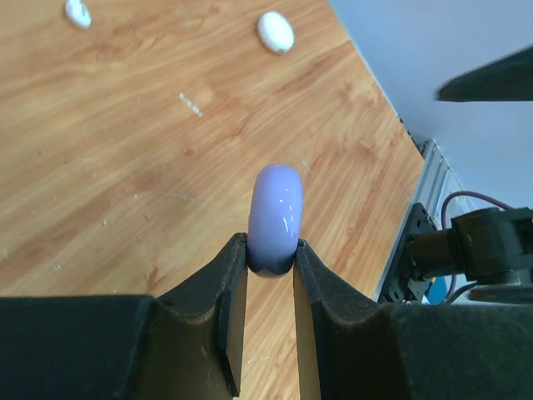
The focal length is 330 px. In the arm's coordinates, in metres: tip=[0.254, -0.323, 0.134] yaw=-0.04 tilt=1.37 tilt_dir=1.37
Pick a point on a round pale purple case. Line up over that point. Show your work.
Round pale purple case: pixel (275, 220)
Going straight down, the gripper lands at: (167, 282)
Offset right in the image ≈ -0.018 m (measured parallel to the ground, though from here the point appears right of the landing spot)
Offset up in the image ≈ -0.002 m
Image right, in the arm's axes = (cos(yaw), sin(yaw)) = (cos(-0.04), sin(-0.04)) = (0.999, -0.040)
Image up, in the arm's axes = (-sin(yaw), cos(yaw)) = (0.040, 0.999)
Move = offset right * image right + offset up * image up = -0.018 * (0.999, -0.040) + (-0.002) * (0.040, 0.999) = (-0.018, -0.001) m
Target = tip + move = (0.254, -0.323) + (-0.018, -0.001) = (0.236, -0.324) m
Length of the move = sqrt((-0.018)^2 + (-0.001)^2) = 0.018 m
Lined up before the move (within 0.02 m)? 0.018 < 0.02, so yes
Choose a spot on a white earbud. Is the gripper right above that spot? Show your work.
White earbud: pixel (77, 12)
Going straight down, the gripper lands at: (167, 282)
Offset right in the image ≈ -0.109 m
Offset up in the image ≈ 0.182 m
Image right, in the arm's axes = (cos(yaw), sin(yaw)) = (cos(-0.04), sin(-0.04)) = (0.999, -0.040)
Image up, in the arm's axes = (-sin(yaw), cos(yaw)) = (0.040, 0.999)
Move = offset right * image right + offset up * image up = -0.109 * (0.999, -0.040) + 0.182 * (0.040, 0.999) = (-0.102, 0.186) m
Target = tip + move = (0.254, -0.323) + (-0.102, 0.186) = (0.152, -0.137) m
Length of the move = sqrt((-0.102)^2 + 0.186^2) = 0.212 m
Lined up (within 0.02 m)? 0.212 >= 0.02, so no
